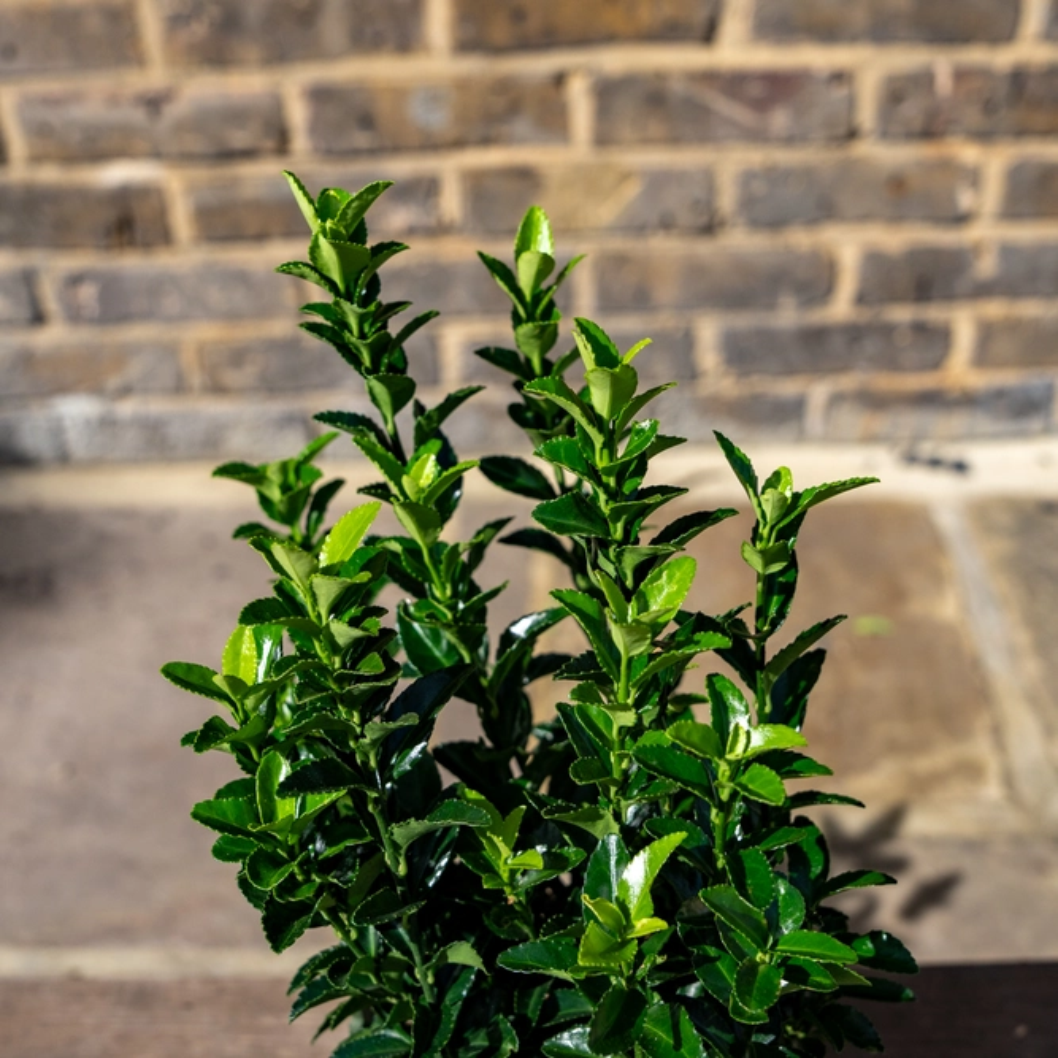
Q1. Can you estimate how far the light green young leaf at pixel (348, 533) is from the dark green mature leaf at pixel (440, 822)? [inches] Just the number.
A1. 4.5

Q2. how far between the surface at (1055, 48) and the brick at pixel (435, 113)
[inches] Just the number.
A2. 19.1

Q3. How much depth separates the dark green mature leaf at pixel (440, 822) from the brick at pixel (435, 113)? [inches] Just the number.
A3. 30.3

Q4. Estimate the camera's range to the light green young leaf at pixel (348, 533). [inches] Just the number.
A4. 26.8

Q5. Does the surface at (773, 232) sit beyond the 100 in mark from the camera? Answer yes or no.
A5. No

